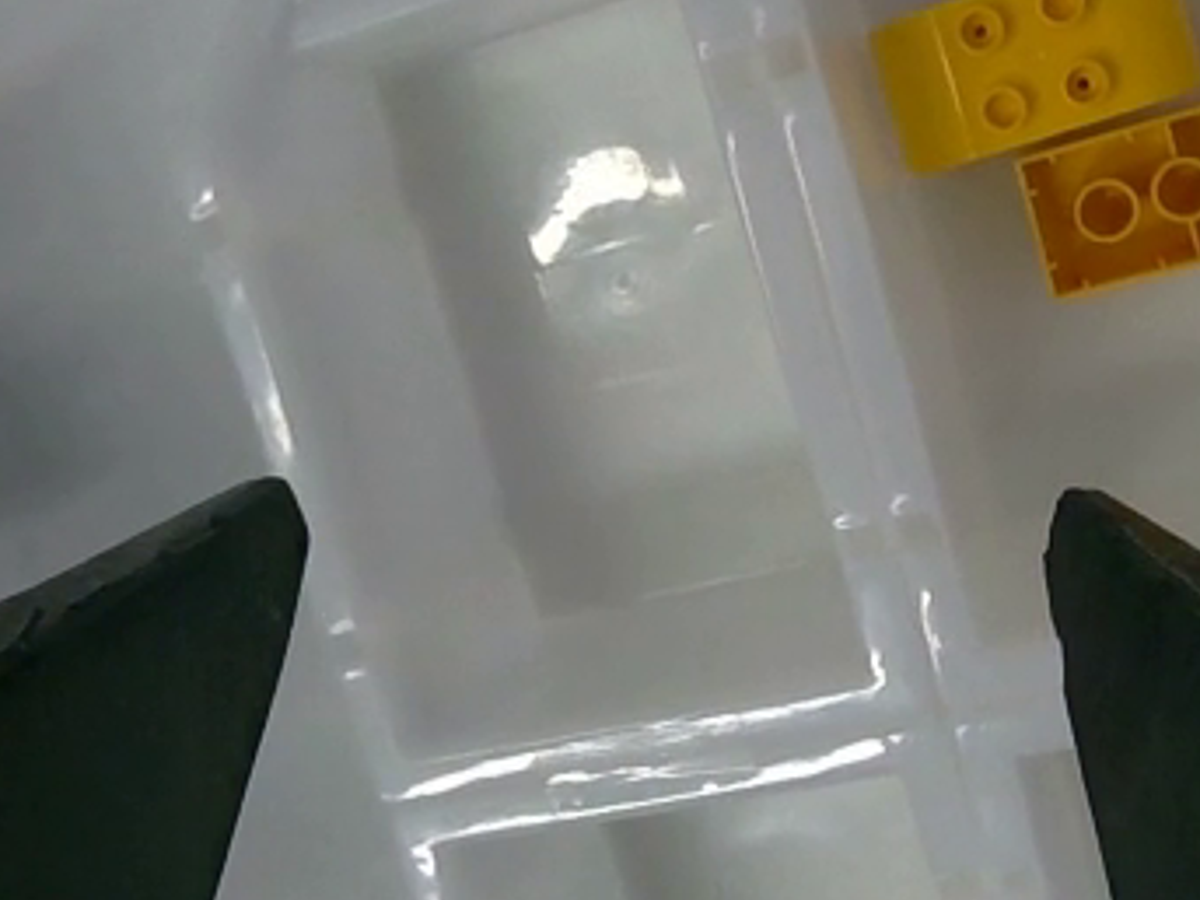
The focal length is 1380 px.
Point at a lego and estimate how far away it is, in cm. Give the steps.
Location: (1065, 47)
Edge pixels: (891, 102), (1185, 10)
Apparent size = sqrt((1185 - 891)^2 + (102 - 10)^2) = 308 px
Real size ≈ 6.0 cm
Distance = focal length * real size / apparent size = 1380 * 6.0 / 308 = 26.9 cm
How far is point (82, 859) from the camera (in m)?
0.101
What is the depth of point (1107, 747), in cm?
12.6
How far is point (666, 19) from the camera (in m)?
0.321
